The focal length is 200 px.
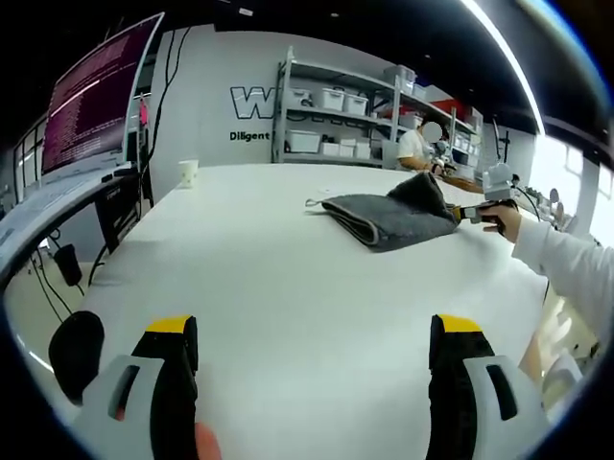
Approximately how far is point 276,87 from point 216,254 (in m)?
2.77

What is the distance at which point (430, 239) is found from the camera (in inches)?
13.49

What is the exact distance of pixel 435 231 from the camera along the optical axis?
34.3 cm

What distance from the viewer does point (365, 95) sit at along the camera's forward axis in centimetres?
262.6

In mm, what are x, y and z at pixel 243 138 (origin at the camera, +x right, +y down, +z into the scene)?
(-884, -1195, 2377)

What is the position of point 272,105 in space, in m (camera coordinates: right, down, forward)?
(-0.500, -1.645, 2.314)

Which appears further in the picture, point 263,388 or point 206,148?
point 206,148

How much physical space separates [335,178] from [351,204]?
0.44 m

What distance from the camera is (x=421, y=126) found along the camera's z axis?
1.53 m

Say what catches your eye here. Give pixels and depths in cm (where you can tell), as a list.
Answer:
- paper cup [190,172]: 53.0 cm
- towel [384,218]: 32.6 cm
- white bench [269,278]: 22.3 cm
- white sleeve [566,264]
- monitor [96,97]

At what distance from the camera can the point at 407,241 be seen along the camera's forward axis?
0.31 m

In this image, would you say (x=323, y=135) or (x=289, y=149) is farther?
(x=323, y=135)

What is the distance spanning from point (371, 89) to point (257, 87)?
1674 millimetres

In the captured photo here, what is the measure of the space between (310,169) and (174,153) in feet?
7.08

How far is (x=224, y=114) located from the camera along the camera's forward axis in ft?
7.01

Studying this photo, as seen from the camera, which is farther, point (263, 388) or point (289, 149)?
point (289, 149)

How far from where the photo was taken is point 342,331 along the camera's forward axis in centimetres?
16.3

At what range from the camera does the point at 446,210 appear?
401mm
